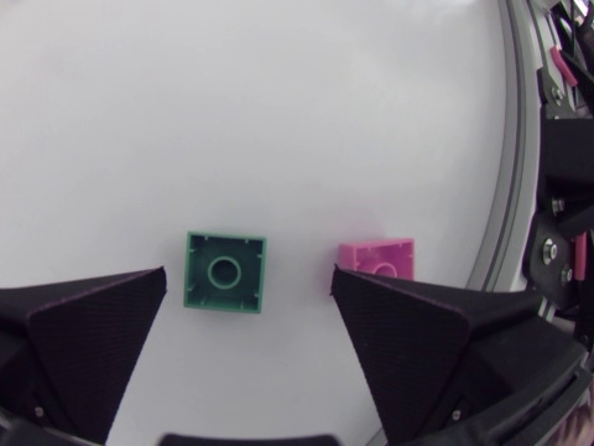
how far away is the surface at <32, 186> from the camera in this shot ~0.108 m
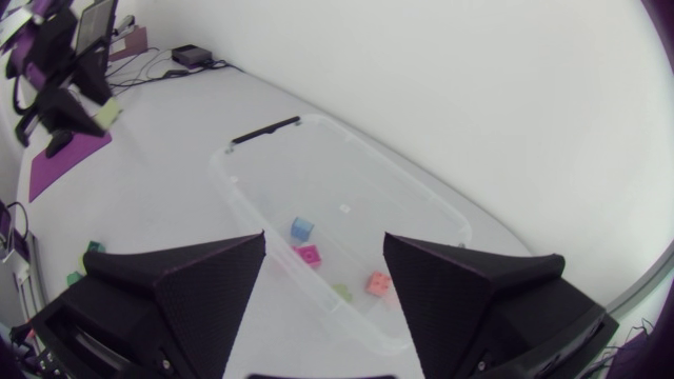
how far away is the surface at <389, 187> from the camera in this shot ~0.315 m
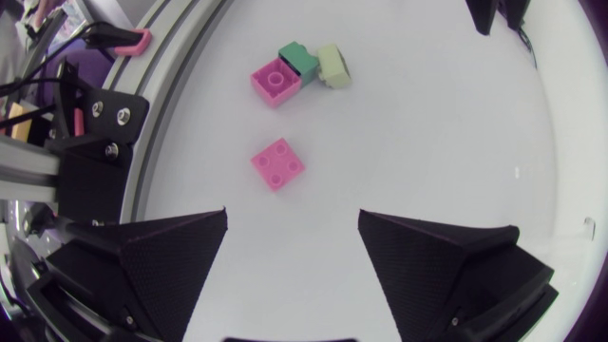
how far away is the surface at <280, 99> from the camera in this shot ~0.179 m
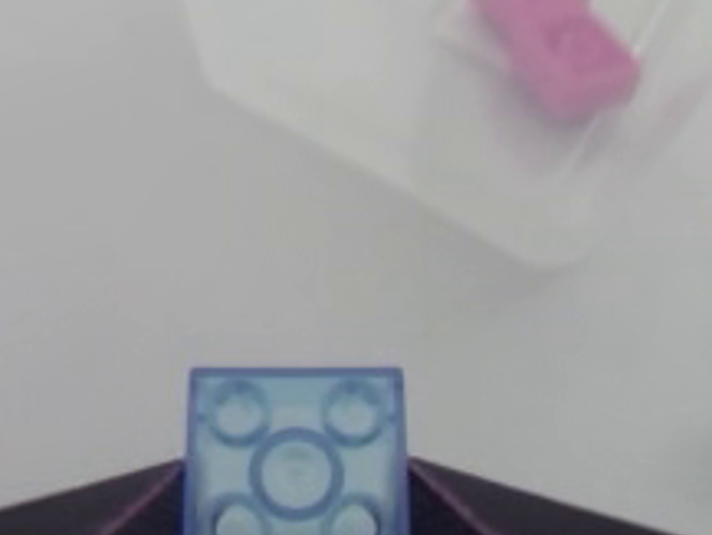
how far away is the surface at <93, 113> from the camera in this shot ~0.228 m
